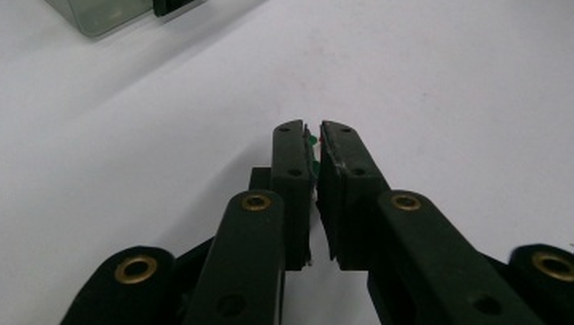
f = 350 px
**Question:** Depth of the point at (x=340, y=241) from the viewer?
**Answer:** 84 mm

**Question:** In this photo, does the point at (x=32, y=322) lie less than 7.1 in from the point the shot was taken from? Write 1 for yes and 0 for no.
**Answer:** 1

